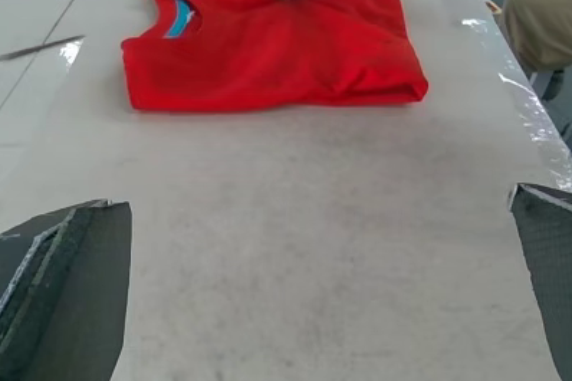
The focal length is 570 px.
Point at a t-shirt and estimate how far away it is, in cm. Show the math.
Location: (276, 35)
Opposite edges: (135, 36), (405, 29)
Size in pixels = √((405 − 135)² + (36 − 29)²) = 270 px
Real size ≈ 19.8 cm
Depth = focal length × real size / size in pixels = 570 × 19.8 / 270 = 41.8 cm
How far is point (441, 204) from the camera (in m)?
0.293
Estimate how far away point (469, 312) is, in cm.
24.1
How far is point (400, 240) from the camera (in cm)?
27.1
